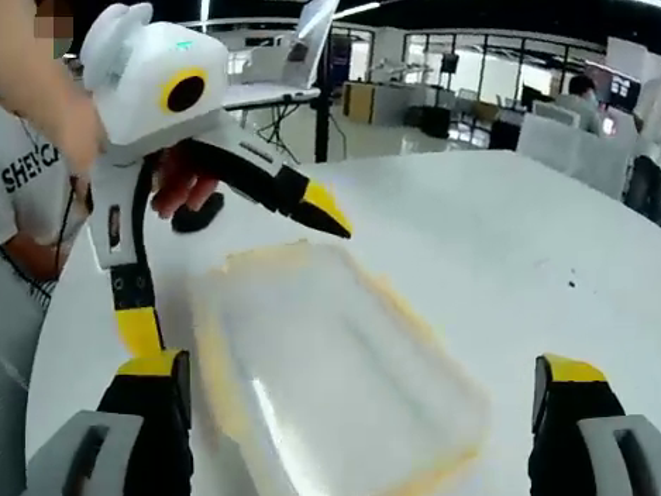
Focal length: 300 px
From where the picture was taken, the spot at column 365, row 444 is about 16 centimetres away.
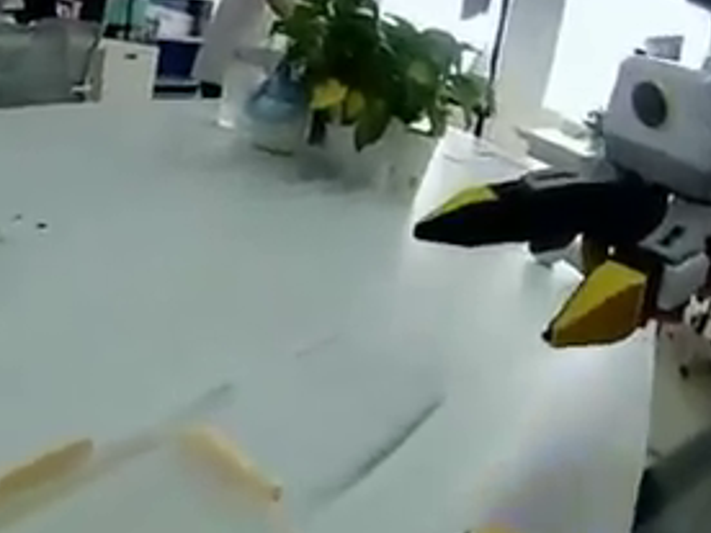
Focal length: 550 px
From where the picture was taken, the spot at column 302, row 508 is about 28 centimetres away.
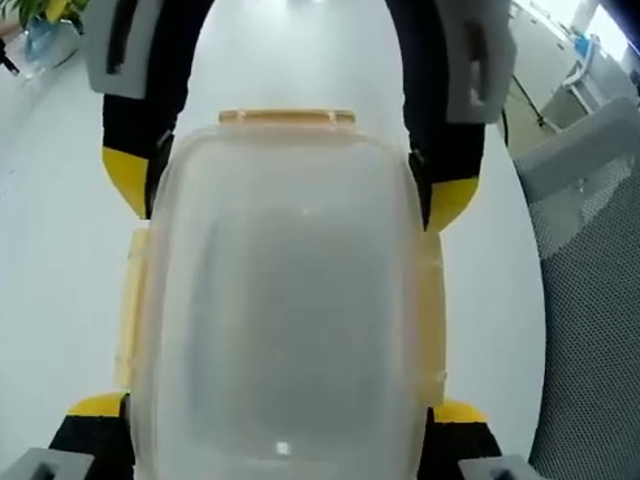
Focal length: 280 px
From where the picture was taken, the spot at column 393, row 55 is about 26 centimetres away.
